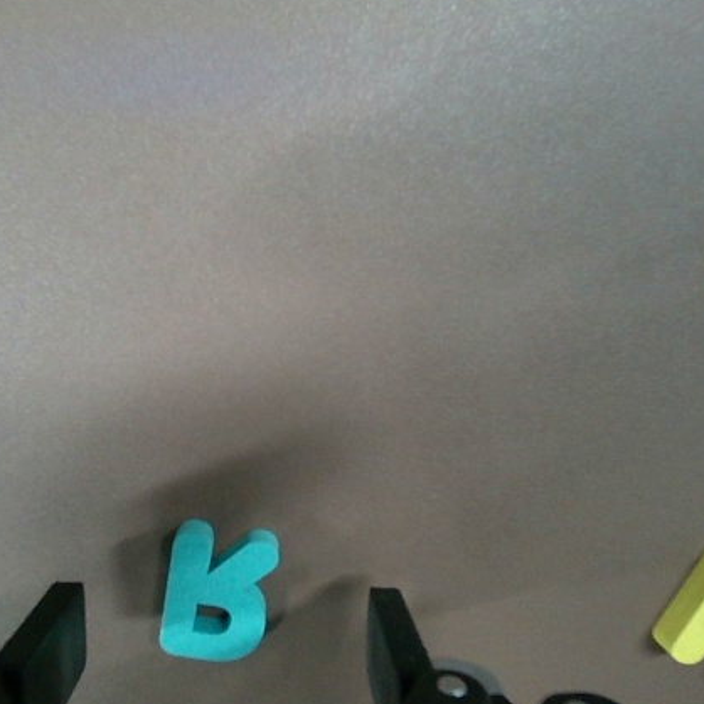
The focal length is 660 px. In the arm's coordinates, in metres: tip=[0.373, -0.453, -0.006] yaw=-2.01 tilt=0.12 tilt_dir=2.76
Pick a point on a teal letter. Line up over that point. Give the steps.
Teal letter: pixel (221, 585)
Where the gripper would land: (225, 632)
Offset right in the image ≈ 0.000 m
Offset up in the image ≈ 0.016 m
Image right, in the arm's axes = (cos(yaw), sin(yaw)) = (cos(-2.01), sin(-2.01)) = (-0.425, -0.905)
Image up, in the arm's axes = (-sin(yaw), cos(yaw)) = (0.905, -0.425)
Move = offset right × image right + offset up × image up = 0.000 × (-0.425, -0.905) + 0.016 × (0.905, -0.425) = (0.014, -0.007) m
Goal = tip + move = (0.373, -0.453) + (0.014, -0.007) = (0.387, -0.460) m
Distance to move = √(0.014² + (-0.007)²) = 0.016 m
Lined up to begin with (within 0.02 m)? 0.016 < 0.02, so yes
